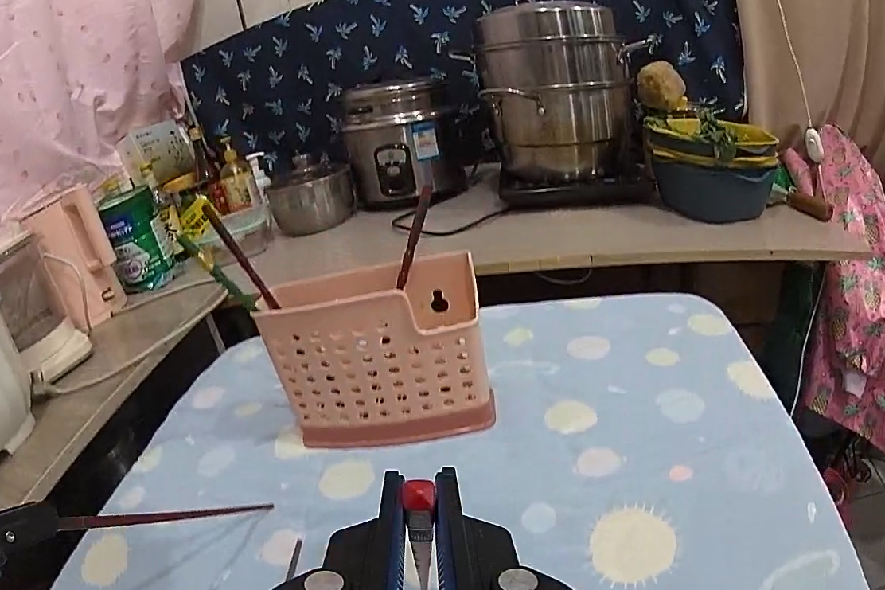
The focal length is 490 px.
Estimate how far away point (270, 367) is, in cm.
62.4
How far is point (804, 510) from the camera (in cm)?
27.3
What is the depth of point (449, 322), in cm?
44.8
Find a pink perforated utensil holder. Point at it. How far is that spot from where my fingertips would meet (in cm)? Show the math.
Where the fingertips would meet: pixel (426, 501), depth ≈ 12.9 cm
Pink perforated utensil holder: pixel (376, 364), depth ≈ 40.7 cm
Forward = object depth - fingertip depth = 40.7 - 12.9 = 27.8 cm
Right of the fingertips ≈ -3.8 cm
Down from the fingertips ≈ -3.8 cm
Distance = sqrt(forward^2 + right^2 + down^2) = sqrt(27.8^2 + (-3.8)^2 + (-3.8)^2) = 28.3 cm
